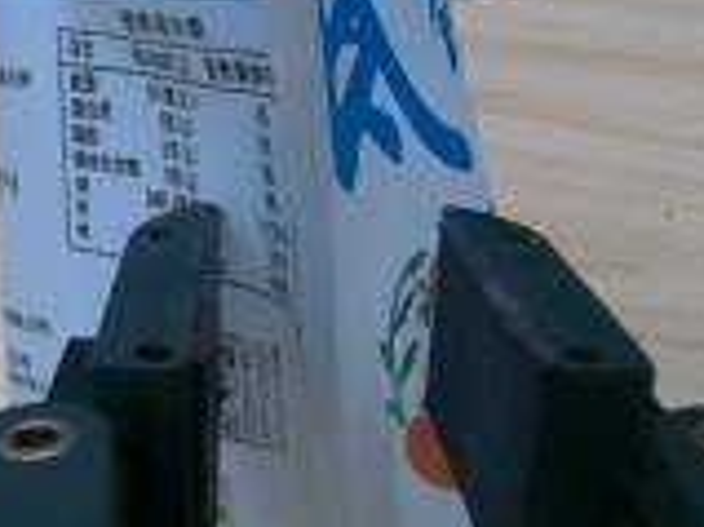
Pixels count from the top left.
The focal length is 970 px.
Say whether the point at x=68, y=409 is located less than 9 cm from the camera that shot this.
Yep

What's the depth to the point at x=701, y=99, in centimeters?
The point at x=701, y=99 sits about 28.9 cm away.

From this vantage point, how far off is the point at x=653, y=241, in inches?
Maybe 9.6 in.

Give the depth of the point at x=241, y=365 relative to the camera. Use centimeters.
The point at x=241, y=365 sits about 10.5 cm away.

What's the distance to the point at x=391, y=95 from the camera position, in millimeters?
Somewhere near 105 mm.

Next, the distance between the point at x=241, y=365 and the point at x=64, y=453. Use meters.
About 0.041 m apart.

